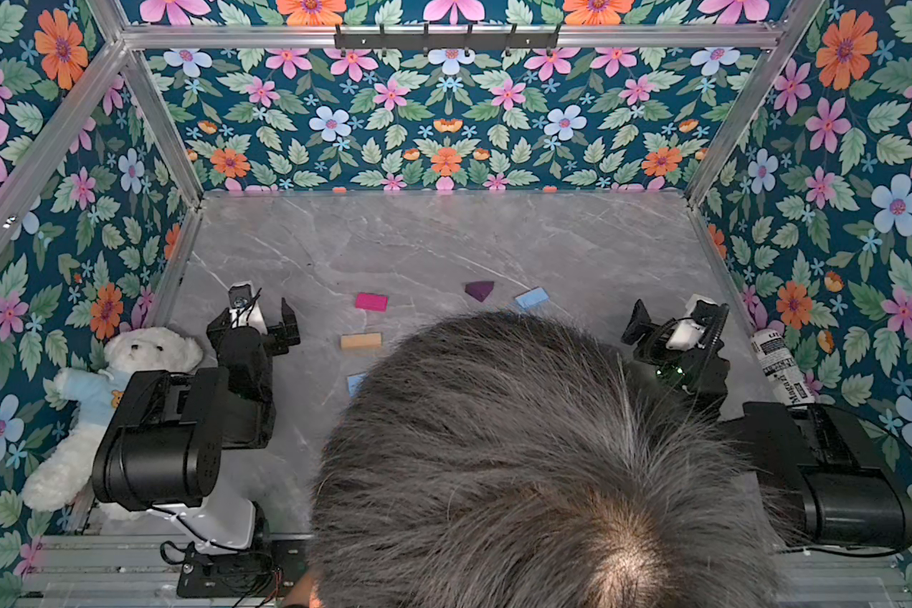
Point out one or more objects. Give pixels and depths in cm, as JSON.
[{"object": "black hook rail", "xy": [425, 40], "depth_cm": 92.5}]
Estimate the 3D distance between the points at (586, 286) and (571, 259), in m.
0.063
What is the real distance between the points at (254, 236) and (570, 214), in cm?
70.4
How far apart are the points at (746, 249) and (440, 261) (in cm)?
63.6
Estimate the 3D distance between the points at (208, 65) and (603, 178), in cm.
89.2
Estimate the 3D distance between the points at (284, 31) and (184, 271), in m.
0.532
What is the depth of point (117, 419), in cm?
49.2
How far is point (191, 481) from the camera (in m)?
0.458
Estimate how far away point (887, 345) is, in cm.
77.5
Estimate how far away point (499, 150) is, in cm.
117.8
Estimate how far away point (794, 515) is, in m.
0.450
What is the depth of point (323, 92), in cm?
106.5
